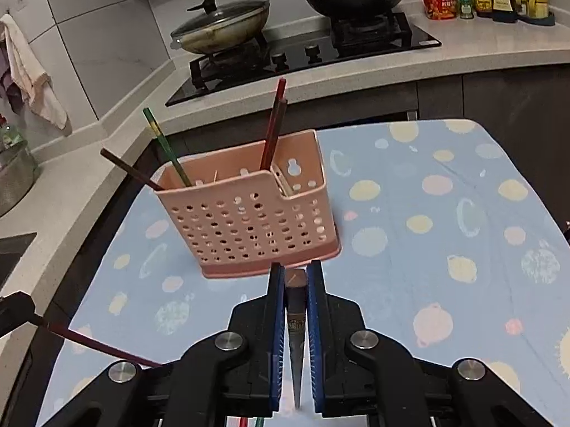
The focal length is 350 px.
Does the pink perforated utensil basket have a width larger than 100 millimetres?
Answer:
yes
